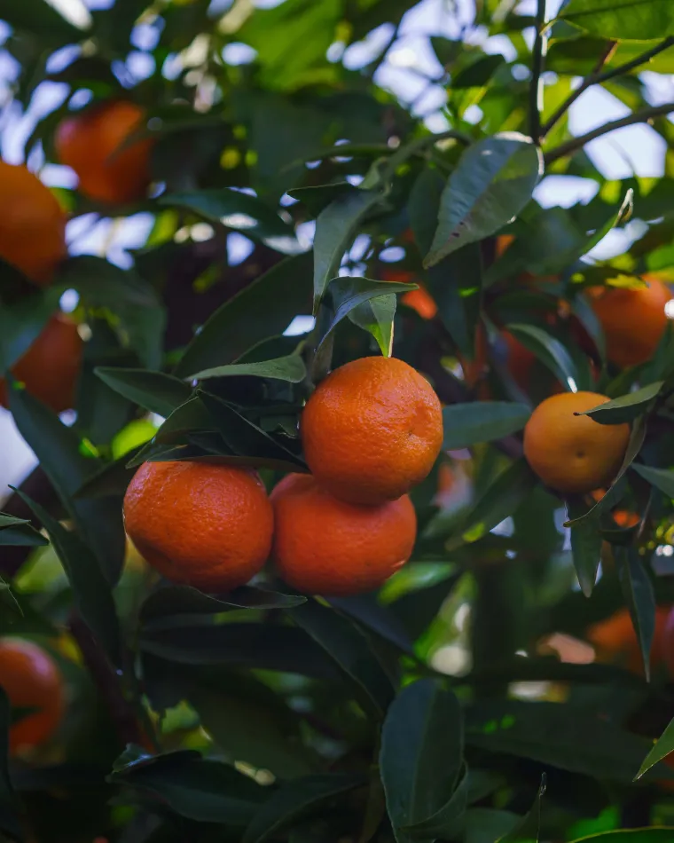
the dark green leaf at (82, 580) observed depth = 56 centimeters
distance camera to the orange fruit at (199, 523) = 51 centimeters
depth reading for the green leaf at (71, 479) = 58 centimeters
dist the citrus fruit at (337, 539) to the point at (169, 148) = 29 centimeters
d(the dark green leaf at (82, 580), the clementine at (372, 429)) = 15 centimeters
the clementine at (372, 429) range from camera = 50 centimeters
